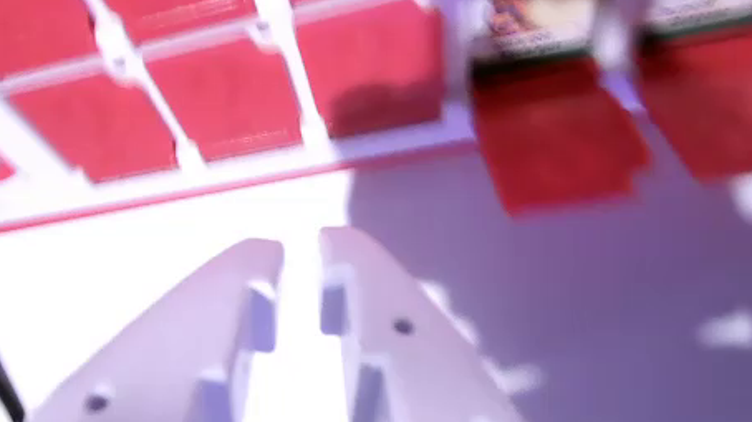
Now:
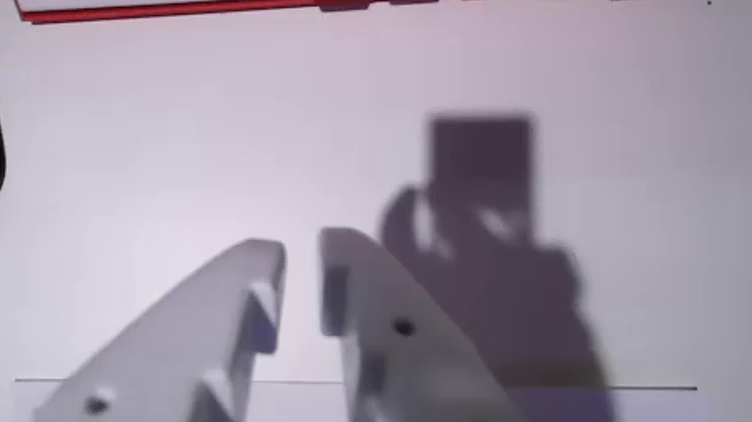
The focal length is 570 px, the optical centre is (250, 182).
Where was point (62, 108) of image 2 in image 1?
[91, 346]
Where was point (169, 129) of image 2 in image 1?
[263, 366]
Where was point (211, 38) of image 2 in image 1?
[302, 213]
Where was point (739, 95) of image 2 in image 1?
out of view
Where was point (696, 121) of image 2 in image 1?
out of view
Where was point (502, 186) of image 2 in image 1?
out of view
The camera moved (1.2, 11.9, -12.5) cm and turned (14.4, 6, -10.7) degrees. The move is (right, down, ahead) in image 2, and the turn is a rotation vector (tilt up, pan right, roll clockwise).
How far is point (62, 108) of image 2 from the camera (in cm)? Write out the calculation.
Same point in image 1: (91, 346)
Lens distortion: small
With the camera's turn undone = (91, 346) rotated by (-14.4, -6, 10.7) degrees = (-44, 482)
Shift in y = 482 - 108 = 374 px
Pixels from centre = 482 - 182 = 300 px
Depth = (focal length × move down - pixels from centre × move ahead) / shift = (570 × 11.9 - 300 × (-12.5)) / 374 = (6783 - (-3750)) / 374 = 10533 / 374 = 28.2 cm
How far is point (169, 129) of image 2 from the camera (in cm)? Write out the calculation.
Same point in image 1: (263, 366)
Lens distortion: small
With the camera's turn undone = (263, 366) rotated by (-14.4, -6, 10.7) degrees = (147, 536)
Shift in y = 536 - 129 = 407 px
Pixels from centre = 536 - 182 = 354 px
Depth = (focal length × move down - pixels from centre × move ahead) / shift = (570 × 11.9 - 354 × (-12.5)) / 407 = (6783 - (-4425)) / 407 = 11208 / 407 = 27.5 cm
